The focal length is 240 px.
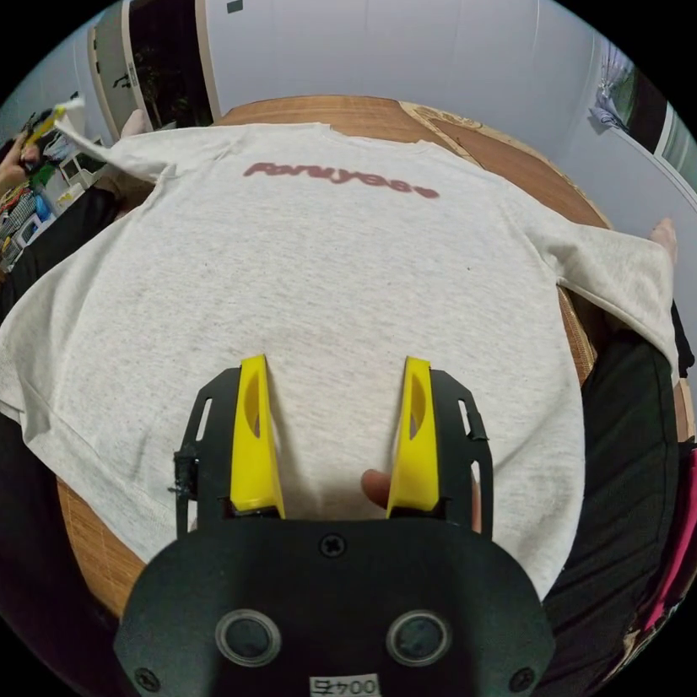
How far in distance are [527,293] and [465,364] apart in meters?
0.161

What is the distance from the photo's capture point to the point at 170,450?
5.62 inches

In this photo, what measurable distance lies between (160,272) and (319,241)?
21.0 centimetres

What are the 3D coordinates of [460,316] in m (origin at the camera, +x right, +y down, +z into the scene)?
(0.116, -0.034, 0.229)

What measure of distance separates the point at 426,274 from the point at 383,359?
0.119m

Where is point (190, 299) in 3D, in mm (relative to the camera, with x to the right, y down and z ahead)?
(-171, -56, 219)

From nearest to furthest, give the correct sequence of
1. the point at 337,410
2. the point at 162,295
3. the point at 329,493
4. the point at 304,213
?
the point at 329,493
the point at 337,410
the point at 162,295
the point at 304,213

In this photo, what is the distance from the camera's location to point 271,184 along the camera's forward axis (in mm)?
320

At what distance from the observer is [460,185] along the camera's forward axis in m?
0.364

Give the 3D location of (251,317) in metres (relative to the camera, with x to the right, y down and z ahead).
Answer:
(-0.092, -0.031, 0.213)

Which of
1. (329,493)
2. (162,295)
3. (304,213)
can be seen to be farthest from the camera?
(304,213)

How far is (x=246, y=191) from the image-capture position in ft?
1.026

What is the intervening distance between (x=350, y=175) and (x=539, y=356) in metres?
0.381

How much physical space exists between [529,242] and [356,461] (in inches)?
15.22

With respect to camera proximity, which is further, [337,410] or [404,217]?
[404,217]

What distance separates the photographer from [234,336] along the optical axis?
0.666ft

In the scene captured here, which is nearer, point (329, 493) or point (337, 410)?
point (329, 493)

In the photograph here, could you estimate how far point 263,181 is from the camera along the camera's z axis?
1.069ft

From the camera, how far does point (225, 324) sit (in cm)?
20.8

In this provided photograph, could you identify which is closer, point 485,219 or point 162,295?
point 162,295

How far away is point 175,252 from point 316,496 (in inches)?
13.32

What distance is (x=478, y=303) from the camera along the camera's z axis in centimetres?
23.9

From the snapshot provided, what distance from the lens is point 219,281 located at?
23.2cm
